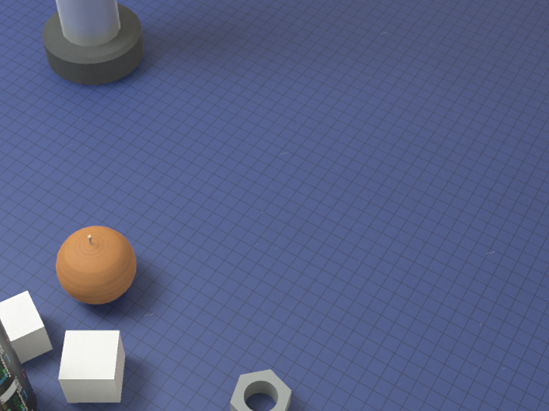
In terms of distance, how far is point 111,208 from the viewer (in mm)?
692

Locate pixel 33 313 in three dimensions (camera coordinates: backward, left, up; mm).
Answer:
(-586, 176, -79)

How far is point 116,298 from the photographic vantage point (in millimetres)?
619

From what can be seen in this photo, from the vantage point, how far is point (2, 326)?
1.619 feet

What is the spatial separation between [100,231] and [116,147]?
145 mm

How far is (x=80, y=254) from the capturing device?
596 mm

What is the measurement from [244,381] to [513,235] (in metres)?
0.273

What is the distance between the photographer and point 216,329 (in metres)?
0.623

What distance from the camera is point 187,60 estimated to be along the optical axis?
811 mm

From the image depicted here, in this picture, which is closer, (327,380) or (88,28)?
(327,380)

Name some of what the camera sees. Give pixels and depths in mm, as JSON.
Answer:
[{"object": "nut", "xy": [260, 385], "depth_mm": 582}, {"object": "cube", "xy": [24, 326], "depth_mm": 579}]

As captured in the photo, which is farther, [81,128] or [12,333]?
[81,128]

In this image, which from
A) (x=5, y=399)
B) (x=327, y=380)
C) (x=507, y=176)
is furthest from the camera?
(x=507, y=176)

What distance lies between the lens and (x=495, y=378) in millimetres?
606

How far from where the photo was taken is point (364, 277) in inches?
25.89

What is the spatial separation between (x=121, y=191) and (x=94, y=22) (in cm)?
16.8

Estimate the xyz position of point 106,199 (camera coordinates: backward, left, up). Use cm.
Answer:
(-69.8, 14.6, 0.5)

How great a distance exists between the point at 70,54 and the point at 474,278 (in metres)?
0.423
